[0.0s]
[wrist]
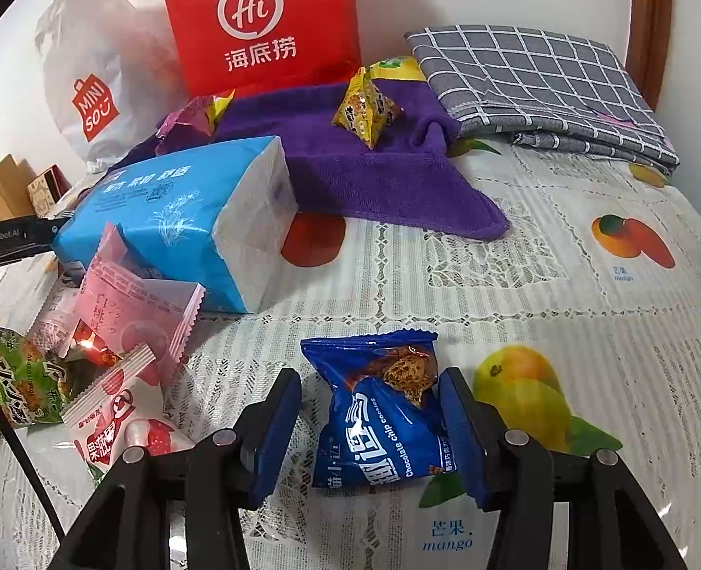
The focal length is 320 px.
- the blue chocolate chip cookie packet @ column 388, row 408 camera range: 10.1 cm
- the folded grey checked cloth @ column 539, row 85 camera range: 27.6 cm
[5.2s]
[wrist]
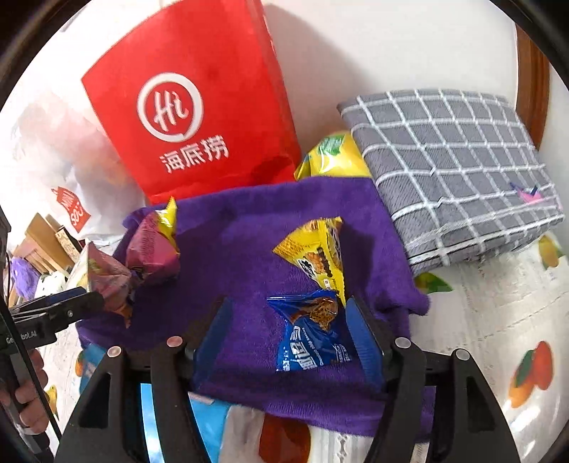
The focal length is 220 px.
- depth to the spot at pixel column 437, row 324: 13.5 cm
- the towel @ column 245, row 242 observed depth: 23.1 cm
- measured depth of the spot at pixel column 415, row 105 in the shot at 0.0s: 28.1 cm
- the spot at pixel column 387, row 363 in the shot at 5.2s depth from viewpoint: 6.4 cm
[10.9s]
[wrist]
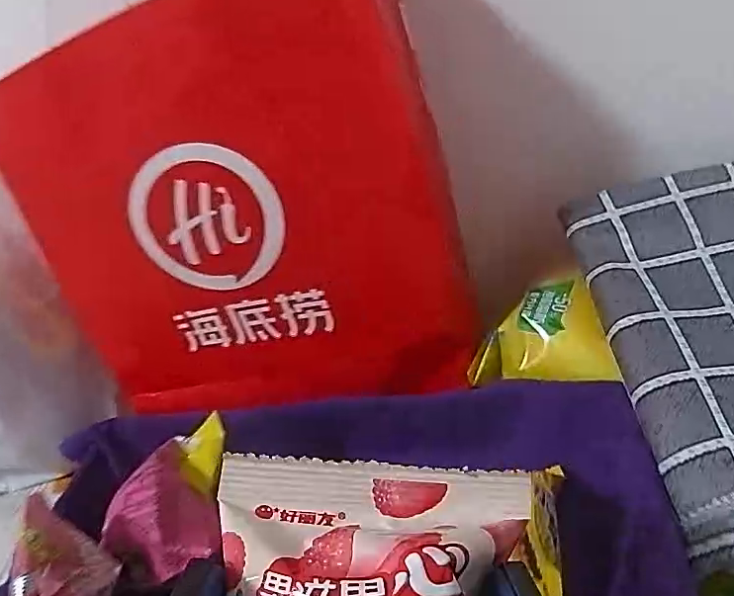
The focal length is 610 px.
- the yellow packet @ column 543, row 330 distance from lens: 32.7 cm
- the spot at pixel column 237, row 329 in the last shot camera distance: 33.9 cm
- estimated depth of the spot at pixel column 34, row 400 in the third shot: 37.0 cm
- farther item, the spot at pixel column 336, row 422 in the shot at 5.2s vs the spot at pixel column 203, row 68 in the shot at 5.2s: the spot at pixel column 203, row 68 in the shot at 5.2s
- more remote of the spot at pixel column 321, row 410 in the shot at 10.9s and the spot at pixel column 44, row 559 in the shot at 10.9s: the spot at pixel column 321, row 410 in the shot at 10.9s
